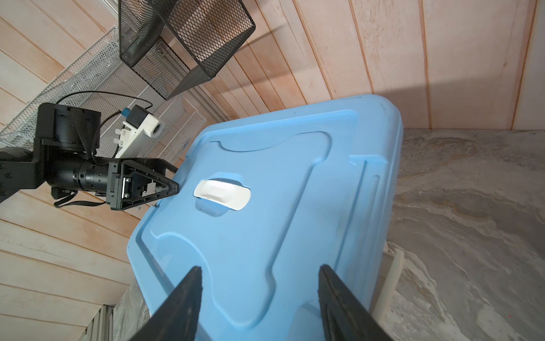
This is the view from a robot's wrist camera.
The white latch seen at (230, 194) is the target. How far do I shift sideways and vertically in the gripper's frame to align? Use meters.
left 0.030 m, down 0.032 m
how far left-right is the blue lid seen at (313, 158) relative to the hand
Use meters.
right 0.050 m
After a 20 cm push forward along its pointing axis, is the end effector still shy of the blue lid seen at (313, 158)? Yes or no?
no
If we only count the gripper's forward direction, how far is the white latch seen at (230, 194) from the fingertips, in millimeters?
113 mm
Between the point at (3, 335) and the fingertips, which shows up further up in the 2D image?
the fingertips
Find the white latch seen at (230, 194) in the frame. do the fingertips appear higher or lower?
lower
